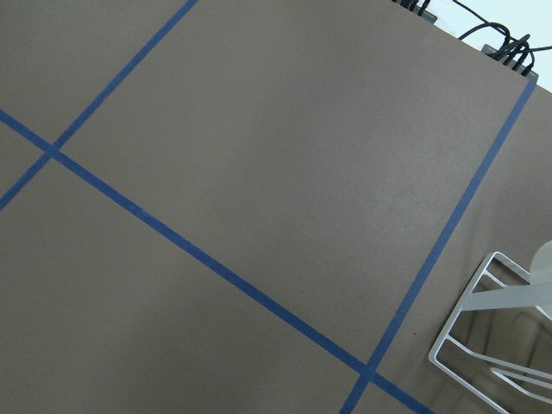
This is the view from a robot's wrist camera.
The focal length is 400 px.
Query: what depth is point (520, 174) at
[1] 93.5 centimetres [2] 44.8 centimetres [3] 10.3 centimetres [4] 21.5 centimetres
Result: 2
Query: Q: distance between point (297, 261) and point (392, 309)?
[1] 2.3 centimetres [2] 6.3 centimetres [3] 10.5 centimetres [4] 3.8 centimetres
Result: 3
Query: Tell me how far into the scene point (203, 203) sits, measured from the camera.
[1] 79.8 centimetres [2] 41.6 centimetres
Result: 2
Query: Give me the direct distance from point (203, 203) to point (502, 135).
[1] 63.9 centimetres [2] 35.0 centimetres
Result: 2
